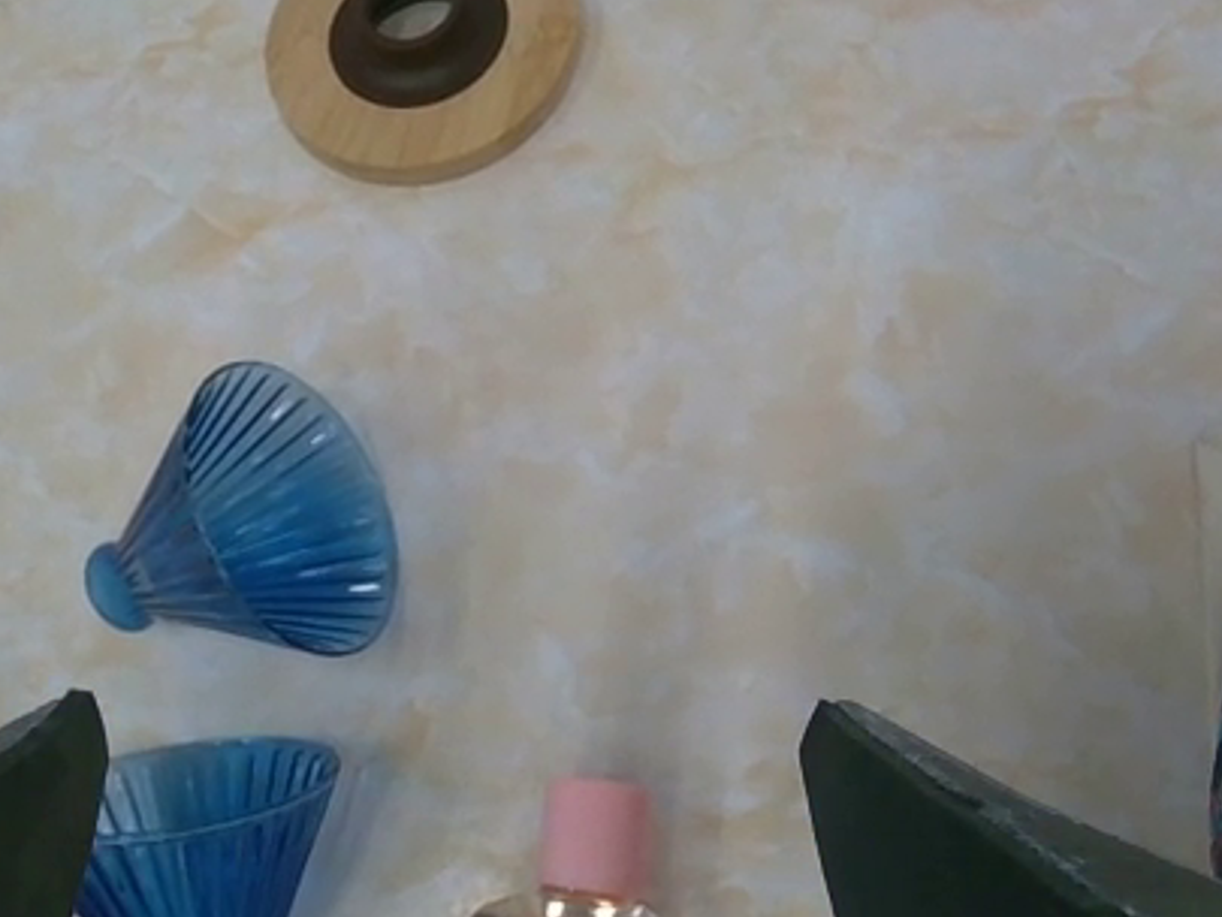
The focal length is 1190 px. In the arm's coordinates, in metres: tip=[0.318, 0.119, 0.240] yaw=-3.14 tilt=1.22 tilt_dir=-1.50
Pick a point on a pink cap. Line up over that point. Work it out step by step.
Pink cap: at (592, 818)
Going straight down, the gripper lands at: (585, 863)
Error right in the picture ≈ 0.002 m
Error up in the picture ≈ 0.012 m
Picture right, in the arm's axes = (cos(yaw), sin(yaw)) = (cos(-3.14), sin(-3.14)) = (-1.000, -0.002)
Picture up, in the arm's axes = (-sin(yaw), cos(yaw)) = (0.002, -1.000)
Move = error right × picture right + error up × picture up = 0.002 × (-1.000, -0.002) + 0.012 × (0.002, -1.000) = (-0.002, -0.012) m
Target = tip + move = (0.318, 0.119) + (-0.002, -0.012) = (0.316, 0.107) m
Distance to move = √((-0.002)² + (-0.012)²) = 0.012 m
Lined up before moving (within 0.02 m)? 0.012 < 0.02, so yes
